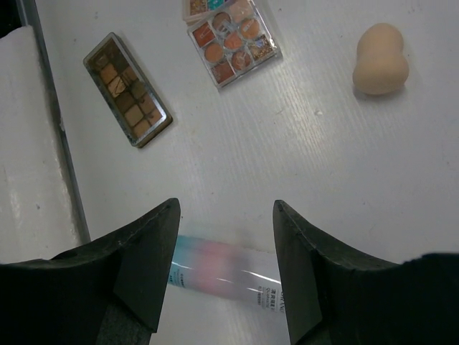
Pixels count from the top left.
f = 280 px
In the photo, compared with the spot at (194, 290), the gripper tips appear higher.
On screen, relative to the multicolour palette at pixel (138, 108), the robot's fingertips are lower.
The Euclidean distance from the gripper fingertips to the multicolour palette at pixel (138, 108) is 20.2 centimetres.
